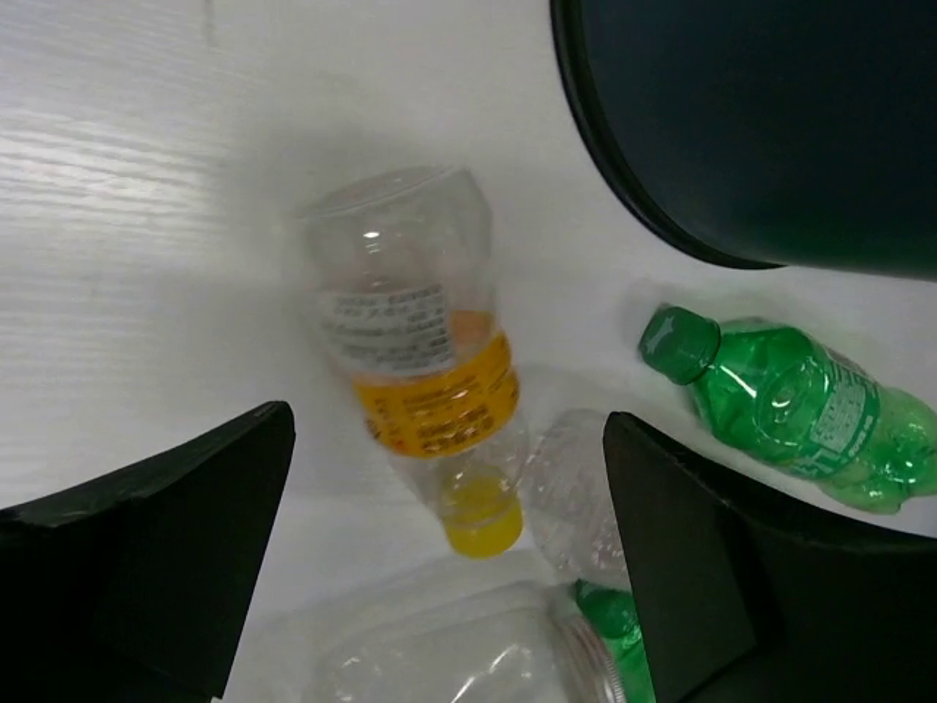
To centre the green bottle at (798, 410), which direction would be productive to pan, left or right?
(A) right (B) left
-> (A)
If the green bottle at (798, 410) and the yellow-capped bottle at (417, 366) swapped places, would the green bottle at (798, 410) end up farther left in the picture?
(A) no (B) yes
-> (B)
